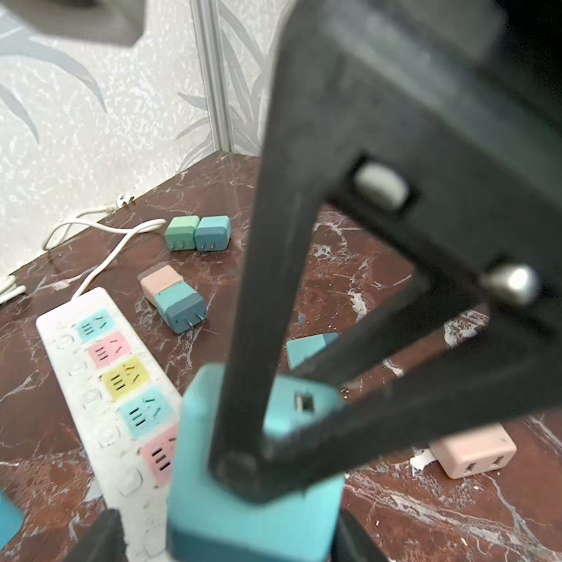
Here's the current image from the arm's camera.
How far are you from the white power strip? Measure from the fingertips. [centimetres] No need to be exact. Spell it out.
Answer: Twenty-two centimetres.
Give the depth of the teal plug near x=267, y=544 relative to the camera. [centimetres] No need to be exact. Spell it out.
Answer: Nine centimetres.
How far must I translate sideways so my jaws align with the teal plug near x=267, y=544 (centimetres)? No need to be exact. Spell it out.
Answer: Right one centimetre.
